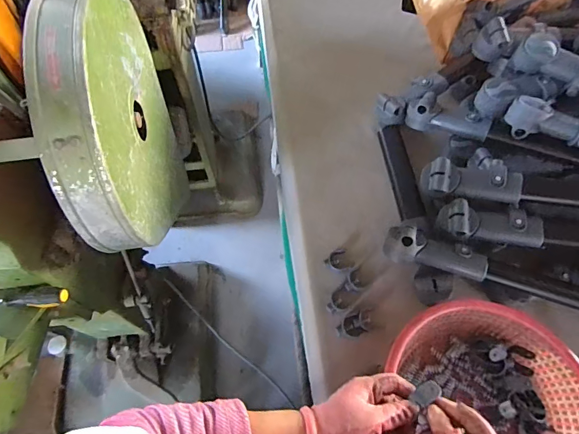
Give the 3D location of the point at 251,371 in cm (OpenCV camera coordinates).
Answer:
(-13.3, 53.0, 134.9)

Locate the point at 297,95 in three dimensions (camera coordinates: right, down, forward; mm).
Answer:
(18, -282, 895)

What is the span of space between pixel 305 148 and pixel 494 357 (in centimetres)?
52.3

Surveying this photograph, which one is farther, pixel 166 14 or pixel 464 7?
pixel 464 7

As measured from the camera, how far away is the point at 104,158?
17.68 inches

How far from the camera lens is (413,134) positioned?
0.870 m

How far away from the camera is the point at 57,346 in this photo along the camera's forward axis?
1.321 meters

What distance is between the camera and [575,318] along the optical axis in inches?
28.64

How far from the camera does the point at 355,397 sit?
0.448 metres

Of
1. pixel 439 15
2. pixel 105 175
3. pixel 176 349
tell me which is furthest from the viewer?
pixel 176 349

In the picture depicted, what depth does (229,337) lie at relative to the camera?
1390mm

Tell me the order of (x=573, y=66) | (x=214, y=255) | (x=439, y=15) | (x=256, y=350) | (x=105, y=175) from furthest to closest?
1. (x=214, y=255)
2. (x=256, y=350)
3. (x=439, y=15)
4. (x=573, y=66)
5. (x=105, y=175)

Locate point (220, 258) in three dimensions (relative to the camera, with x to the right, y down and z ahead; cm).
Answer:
(-28.3, 16.7, 156.9)

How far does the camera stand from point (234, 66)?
6.931ft

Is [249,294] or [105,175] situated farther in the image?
[249,294]

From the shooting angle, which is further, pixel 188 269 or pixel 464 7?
pixel 188 269

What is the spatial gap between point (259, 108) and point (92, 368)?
130.1 centimetres

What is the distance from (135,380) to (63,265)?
2.192 ft

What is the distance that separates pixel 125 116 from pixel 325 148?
0.457 meters

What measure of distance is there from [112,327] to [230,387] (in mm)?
442

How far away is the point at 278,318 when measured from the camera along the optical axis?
4.877 ft

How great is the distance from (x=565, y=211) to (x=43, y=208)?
89.8 centimetres

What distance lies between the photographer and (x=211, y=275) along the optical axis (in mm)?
1485
